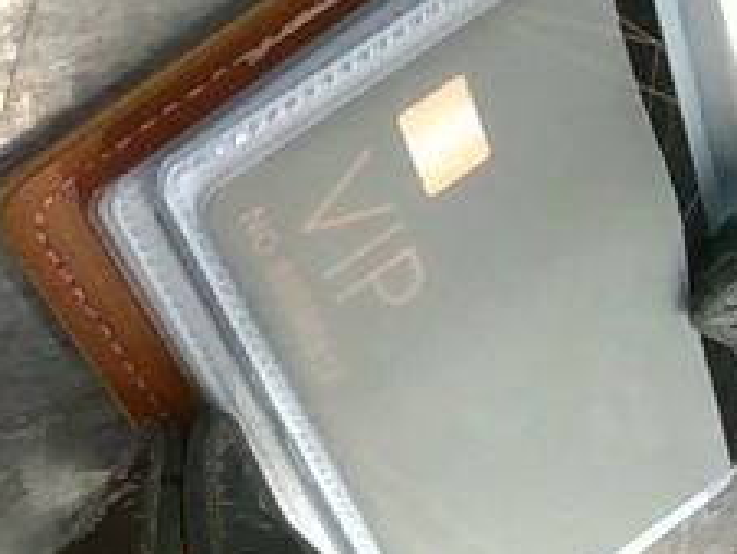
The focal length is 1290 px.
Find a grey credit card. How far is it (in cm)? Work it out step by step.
Pixel: (460, 257)
Opposite edges: (311, 428), (692, 203)
Size in the image = sqrt((692 - 311)^2 + (428 - 203)^2) = 442 px
Actual size ≈ 5.3 cm
Distance from the camera = focal length * actual size / size in the image = 1290 * 5.3 / 442 = 15.5 cm
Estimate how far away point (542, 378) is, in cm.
15.4
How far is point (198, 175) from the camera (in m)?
0.126
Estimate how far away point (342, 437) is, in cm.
14.5
